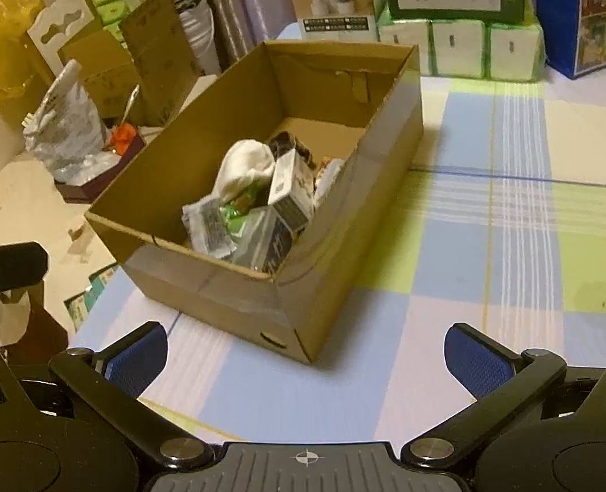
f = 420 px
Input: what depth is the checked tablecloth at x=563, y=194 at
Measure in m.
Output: 0.418 m
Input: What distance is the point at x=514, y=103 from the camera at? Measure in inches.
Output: 21.0 in
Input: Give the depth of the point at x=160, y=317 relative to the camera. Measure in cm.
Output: 42.9 cm
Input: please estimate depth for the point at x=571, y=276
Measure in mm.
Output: 354 mm
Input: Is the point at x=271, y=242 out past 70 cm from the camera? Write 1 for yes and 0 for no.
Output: 0
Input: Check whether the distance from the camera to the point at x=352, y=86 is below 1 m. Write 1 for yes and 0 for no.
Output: 1
